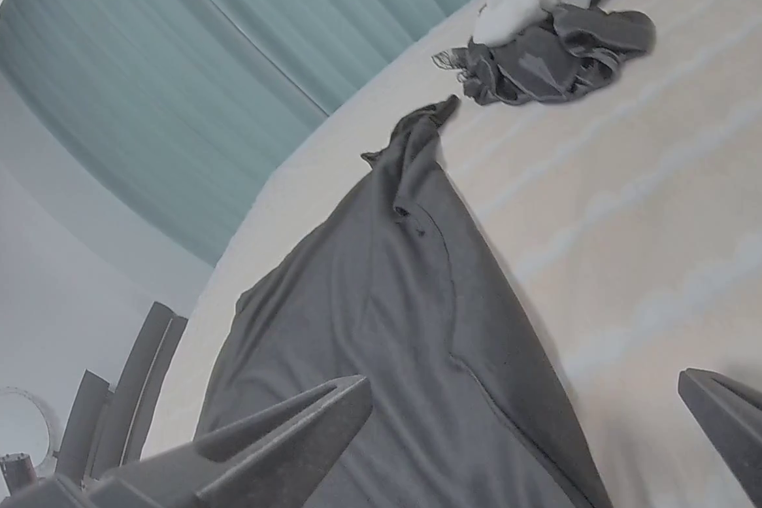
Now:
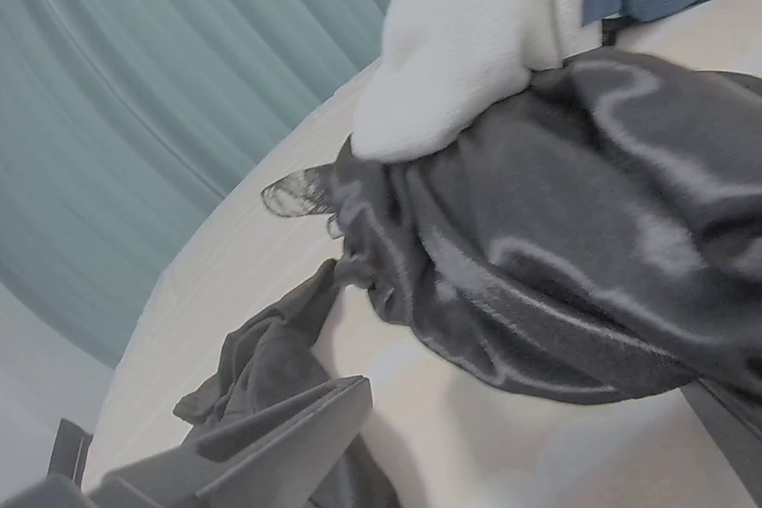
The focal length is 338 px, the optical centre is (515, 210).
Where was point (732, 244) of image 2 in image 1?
[573, 48]
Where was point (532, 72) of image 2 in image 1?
[547, 12]
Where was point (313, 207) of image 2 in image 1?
[454, 65]
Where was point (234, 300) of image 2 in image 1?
[380, 138]
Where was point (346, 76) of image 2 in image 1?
[435, 19]
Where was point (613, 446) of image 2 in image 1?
[547, 108]
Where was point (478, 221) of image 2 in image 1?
[518, 54]
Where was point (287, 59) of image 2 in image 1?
[385, 4]
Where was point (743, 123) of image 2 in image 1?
[579, 19]
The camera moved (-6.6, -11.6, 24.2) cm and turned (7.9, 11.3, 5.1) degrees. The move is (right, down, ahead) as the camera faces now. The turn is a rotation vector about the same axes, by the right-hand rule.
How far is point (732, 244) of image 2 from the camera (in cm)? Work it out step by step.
Match in image 1: (573, 48)
Lens distortion: too large to triangulate
Depth by eye ≈ 6.3 cm
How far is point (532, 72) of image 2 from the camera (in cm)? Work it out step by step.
Match in image 1: (547, 12)
Lens distortion: too large to triangulate
Depth by eye ≈ 14.9 cm
